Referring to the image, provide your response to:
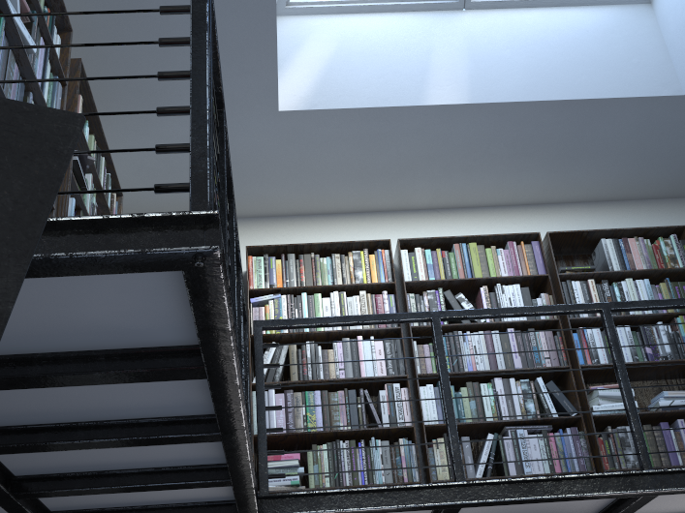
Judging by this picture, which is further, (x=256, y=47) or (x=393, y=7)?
(x=393, y=7)

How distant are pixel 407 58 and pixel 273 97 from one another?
837 millimetres

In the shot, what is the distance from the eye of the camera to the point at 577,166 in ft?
17.3

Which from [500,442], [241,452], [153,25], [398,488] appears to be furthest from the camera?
[500,442]

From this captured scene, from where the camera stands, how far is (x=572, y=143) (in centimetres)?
507

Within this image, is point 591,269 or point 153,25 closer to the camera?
point 153,25

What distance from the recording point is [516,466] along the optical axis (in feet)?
14.7

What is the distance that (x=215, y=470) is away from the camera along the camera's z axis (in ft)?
10.4

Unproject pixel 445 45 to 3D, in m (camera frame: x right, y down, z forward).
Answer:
(0.58, -1.19, 4.87)

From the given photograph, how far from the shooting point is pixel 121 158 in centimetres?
481

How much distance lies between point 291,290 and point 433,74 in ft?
4.77

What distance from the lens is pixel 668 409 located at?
4675 mm

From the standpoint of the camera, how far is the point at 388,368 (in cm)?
471

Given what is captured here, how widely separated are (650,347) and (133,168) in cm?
309

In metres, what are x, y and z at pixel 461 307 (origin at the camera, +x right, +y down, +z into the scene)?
(0.68, 0.29, 4.95)

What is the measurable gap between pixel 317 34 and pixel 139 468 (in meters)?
2.74

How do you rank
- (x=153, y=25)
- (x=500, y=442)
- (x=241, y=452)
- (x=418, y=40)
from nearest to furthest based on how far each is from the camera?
(x=241, y=452) < (x=153, y=25) < (x=500, y=442) < (x=418, y=40)

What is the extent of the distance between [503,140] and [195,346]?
318 cm

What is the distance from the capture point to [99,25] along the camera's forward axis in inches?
155

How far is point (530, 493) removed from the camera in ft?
12.3

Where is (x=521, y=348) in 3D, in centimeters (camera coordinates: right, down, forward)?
(100, 51, 481)

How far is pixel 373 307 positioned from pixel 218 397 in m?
2.59

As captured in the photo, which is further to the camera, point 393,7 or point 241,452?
point 393,7
